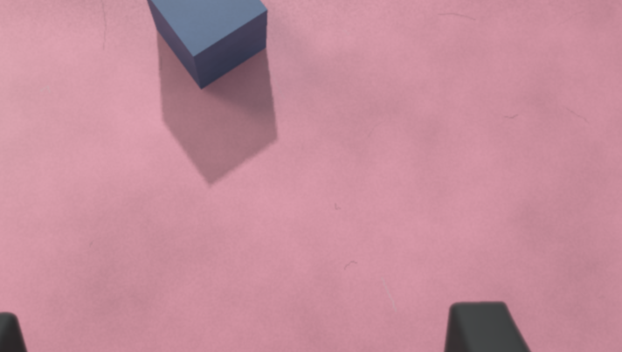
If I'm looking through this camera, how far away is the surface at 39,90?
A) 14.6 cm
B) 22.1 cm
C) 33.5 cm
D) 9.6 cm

B

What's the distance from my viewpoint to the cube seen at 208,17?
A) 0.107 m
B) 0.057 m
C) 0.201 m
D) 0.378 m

C

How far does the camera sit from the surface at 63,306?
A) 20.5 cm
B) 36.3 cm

A

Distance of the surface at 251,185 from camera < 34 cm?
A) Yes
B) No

A

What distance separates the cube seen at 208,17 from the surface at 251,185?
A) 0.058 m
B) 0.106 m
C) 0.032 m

A

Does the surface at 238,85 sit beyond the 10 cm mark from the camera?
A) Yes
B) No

A

